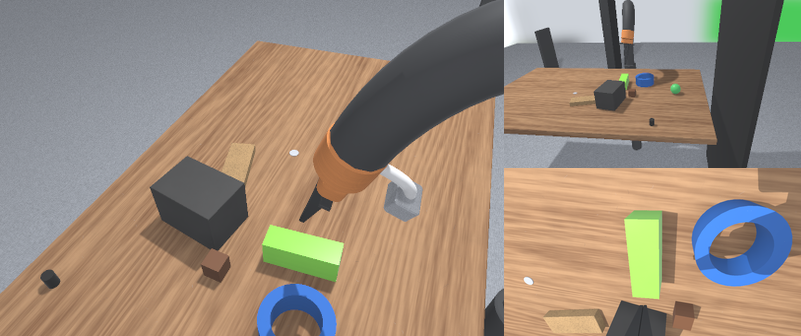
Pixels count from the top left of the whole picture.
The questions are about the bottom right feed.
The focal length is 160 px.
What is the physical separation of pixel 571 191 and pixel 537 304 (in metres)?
0.304

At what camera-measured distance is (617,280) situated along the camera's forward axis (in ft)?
1.026

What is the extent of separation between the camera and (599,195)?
0.241 meters

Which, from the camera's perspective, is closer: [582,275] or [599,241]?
[599,241]

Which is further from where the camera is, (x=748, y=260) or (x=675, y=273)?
(x=675, y=273)

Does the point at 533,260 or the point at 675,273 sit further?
the point at 533,260

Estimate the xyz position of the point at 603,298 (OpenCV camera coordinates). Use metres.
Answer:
(-0.108, 0.102, 0.342)

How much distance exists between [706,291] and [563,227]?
0.285 meters

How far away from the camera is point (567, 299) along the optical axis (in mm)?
359

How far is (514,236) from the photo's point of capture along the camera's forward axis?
29.9 centimetres

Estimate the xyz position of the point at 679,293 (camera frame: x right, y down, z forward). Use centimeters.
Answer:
(5.3, 8.2, 30.6)

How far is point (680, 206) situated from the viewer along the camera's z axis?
23.1cm

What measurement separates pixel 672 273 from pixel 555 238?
226 millimetres

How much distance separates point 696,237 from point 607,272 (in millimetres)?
189

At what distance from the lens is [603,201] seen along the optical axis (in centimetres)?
24.4

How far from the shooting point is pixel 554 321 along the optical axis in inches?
14.43

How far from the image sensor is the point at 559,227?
27.6 cm
